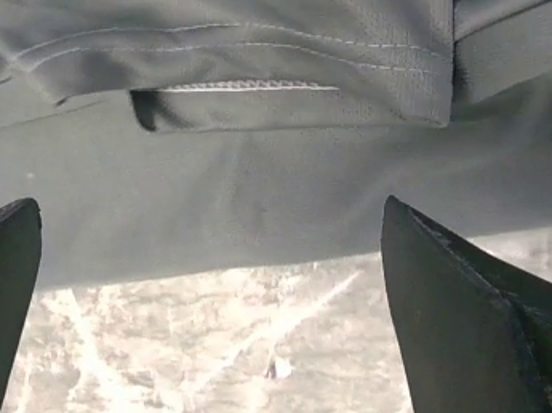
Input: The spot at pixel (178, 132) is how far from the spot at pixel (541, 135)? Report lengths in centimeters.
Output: 11.6cm
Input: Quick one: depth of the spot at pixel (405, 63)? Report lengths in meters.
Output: 0.185m
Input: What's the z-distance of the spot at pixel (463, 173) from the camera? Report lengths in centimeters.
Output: 19.6cm
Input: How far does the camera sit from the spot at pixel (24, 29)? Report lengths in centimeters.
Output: 20.8cm
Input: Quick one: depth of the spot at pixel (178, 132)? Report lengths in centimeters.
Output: 21.9cm
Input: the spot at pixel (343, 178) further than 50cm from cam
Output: no
